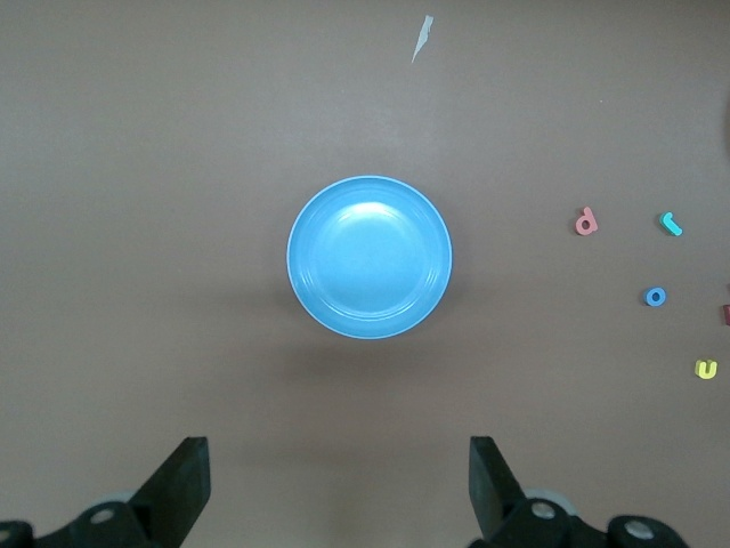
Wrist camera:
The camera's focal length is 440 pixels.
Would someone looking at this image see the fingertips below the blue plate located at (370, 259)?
yes
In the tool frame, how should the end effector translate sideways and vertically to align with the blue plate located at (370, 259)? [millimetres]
11 to the right, 52 up
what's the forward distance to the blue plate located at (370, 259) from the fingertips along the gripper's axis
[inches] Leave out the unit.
15
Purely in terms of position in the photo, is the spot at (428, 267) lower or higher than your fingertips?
higher
